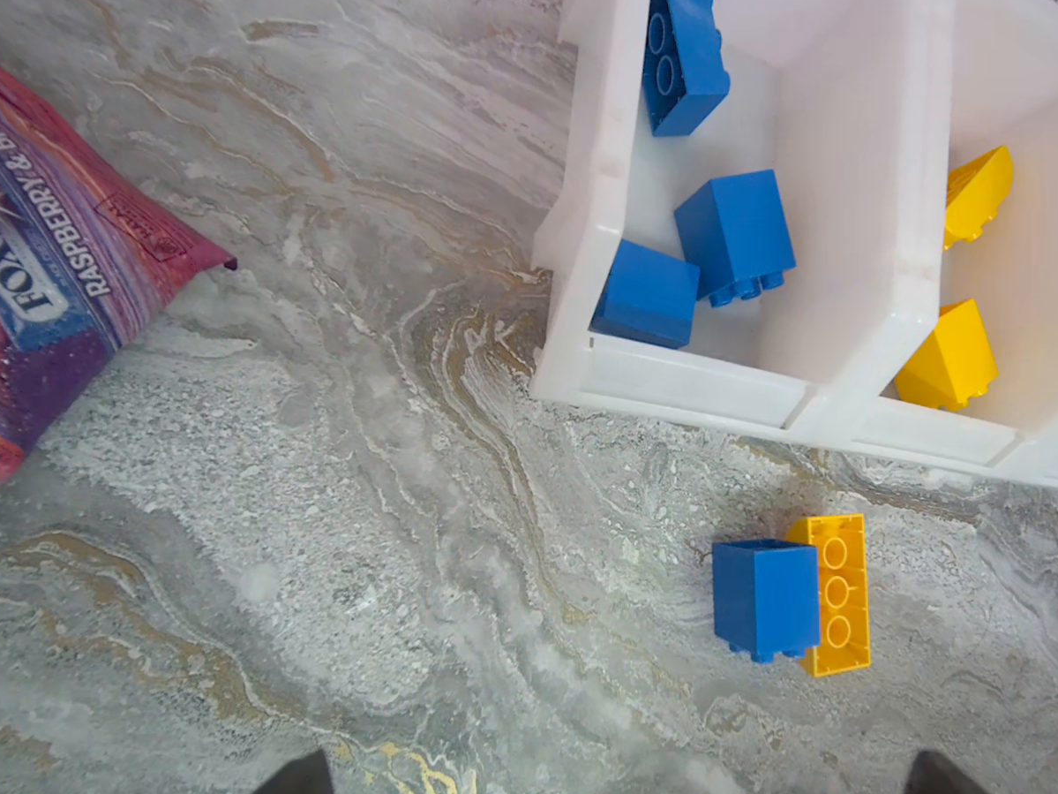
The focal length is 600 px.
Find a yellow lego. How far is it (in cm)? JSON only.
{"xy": [832, 534], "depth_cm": 27.2}
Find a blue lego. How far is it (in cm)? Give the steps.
Pixel: (761, 571)
Endpoints: (713, 603), (819, 599)
Apparent size = √((819 − 713)² + (603 − 599)²) = 106 px
Physical size ≈ 4.3 cm
Depth = focal length × physical size ÷ apparent size = 600 × 4.3 ÷ 106 = 24.3 cm
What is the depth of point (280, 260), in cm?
20.4
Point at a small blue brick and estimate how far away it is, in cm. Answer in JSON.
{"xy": [644, 310], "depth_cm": 23.6}
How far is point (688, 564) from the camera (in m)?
0.26
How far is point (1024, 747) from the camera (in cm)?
33.6
